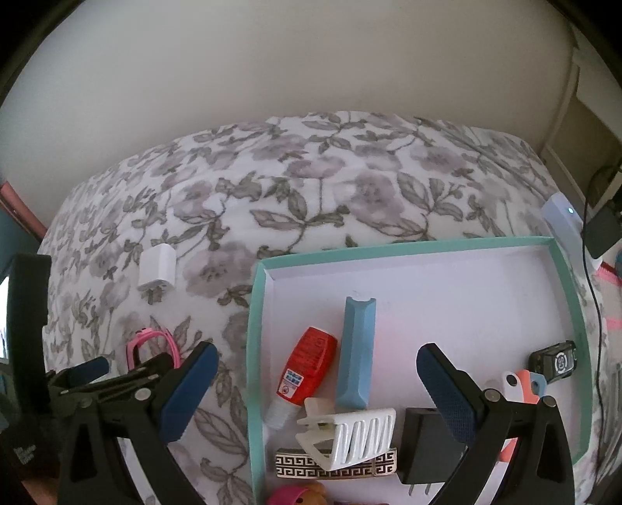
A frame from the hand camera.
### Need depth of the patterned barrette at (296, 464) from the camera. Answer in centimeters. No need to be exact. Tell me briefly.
The patterned barrette at (296, 464) sits 12 cm from the camera.

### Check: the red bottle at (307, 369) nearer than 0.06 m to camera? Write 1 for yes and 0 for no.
0

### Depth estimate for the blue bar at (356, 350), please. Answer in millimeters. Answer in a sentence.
From where the picture was taken, the blue bar at (356, 350) is about 124 mm away.

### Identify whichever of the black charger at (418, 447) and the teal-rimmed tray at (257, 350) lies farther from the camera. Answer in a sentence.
Given the black charger at (418, 447) and the teal-rimmed tray at (257, 350), the farther one from the lens is the teal-rimmed tray.

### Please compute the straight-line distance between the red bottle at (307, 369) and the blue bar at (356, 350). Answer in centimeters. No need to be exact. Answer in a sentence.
The red bottle at (307, 369) and the blue bar at (356, 350) are 4 cm apart.

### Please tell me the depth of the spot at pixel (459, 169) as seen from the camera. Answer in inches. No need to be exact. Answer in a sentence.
The spot at pixel (459, 169) lies at roughly 9 in from the camera.

